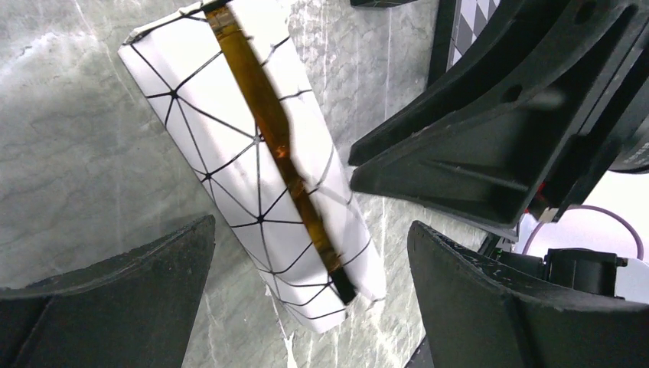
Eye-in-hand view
Q1. The spot at pixel <611, 102> or the spot at pixel <164, 277>, which one's closer?
A1. the spot at pixel <164, 277>

Q2. Checking: how far is the spot at pixel <273, 280> from the spot at pixel <393, 86>?
A2. 18.8 centimeters

Q3. How far is the spot at pixel <164, 277> from the spot at pixel <611, 102>?
A3. 17.6 centimeters

Q4. Tell me the distance between the camera and the spot at pixel <464, 18>.
A4. 32.5 centimeters

Q5. Is it the spot at pixel <481, 234> or the spot at pixel <393, 86> that's farther from the camera?
A5. the spot at pixel <481, 234>

Q6. Is the spot at pixel <103, 243> nearer to the camera than the spot at pixel <273, 280>, or the other way round?
A6. the spot at pixel <103, 243>

Q7. Taking depth into account, what's the distance between the spot at pixel <103, 243> and the spot at pixel <464, 18>?
A7. 35.4 centimeters

